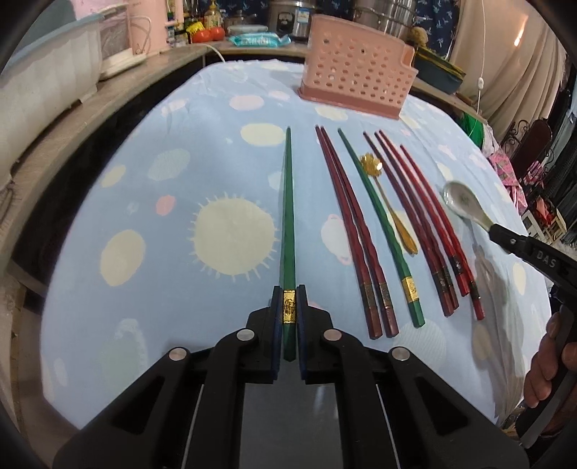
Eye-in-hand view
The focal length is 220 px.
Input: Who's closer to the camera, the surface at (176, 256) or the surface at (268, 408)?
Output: surface at (268, 408)
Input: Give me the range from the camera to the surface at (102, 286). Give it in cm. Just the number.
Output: 11.8
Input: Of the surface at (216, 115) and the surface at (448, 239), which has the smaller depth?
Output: surface at (448, 239)
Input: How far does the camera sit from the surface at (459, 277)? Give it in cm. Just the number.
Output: 15.8
